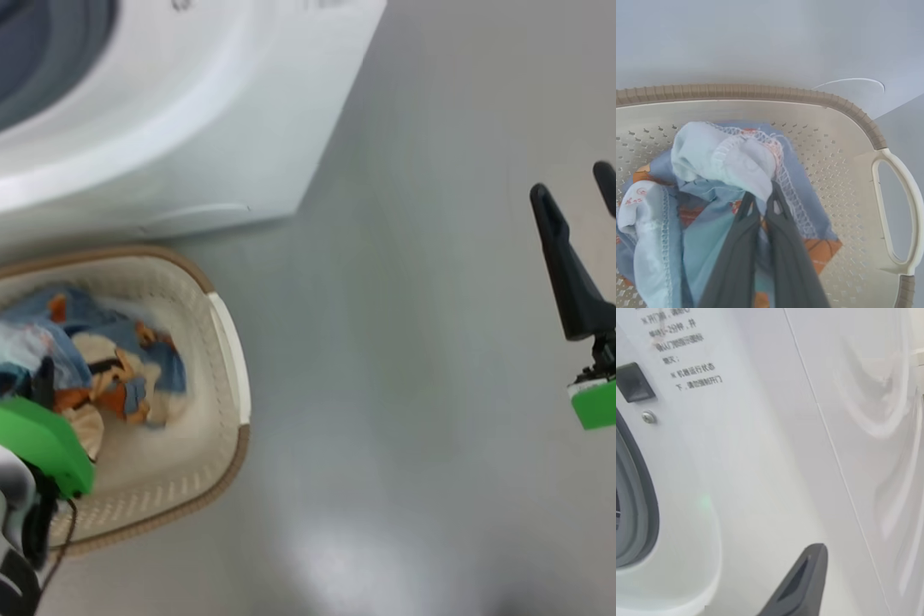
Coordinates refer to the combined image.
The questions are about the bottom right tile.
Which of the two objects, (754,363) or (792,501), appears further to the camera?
(792,501)

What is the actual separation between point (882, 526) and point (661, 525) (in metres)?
0.195

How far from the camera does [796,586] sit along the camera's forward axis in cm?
8.7

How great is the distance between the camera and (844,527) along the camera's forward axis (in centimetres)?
24.8

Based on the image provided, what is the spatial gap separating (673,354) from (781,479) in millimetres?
83

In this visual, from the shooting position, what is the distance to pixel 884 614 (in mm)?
306

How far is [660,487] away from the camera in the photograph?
0.978 ft

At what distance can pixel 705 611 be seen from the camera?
33.6 cm

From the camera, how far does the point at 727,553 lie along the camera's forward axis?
277 millimetres

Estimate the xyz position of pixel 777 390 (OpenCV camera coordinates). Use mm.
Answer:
(5, -38, 199)

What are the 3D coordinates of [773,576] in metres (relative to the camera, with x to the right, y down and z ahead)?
(0.002, 0.087, 0.269)

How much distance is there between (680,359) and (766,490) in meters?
0.083

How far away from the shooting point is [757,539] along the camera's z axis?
0.252m

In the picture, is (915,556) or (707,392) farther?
(915,556)

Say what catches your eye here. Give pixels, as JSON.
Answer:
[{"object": "grey rubber ring", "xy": [640, 512]}]

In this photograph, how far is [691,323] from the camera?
18.7 centimetres

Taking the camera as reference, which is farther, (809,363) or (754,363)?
(809,363)
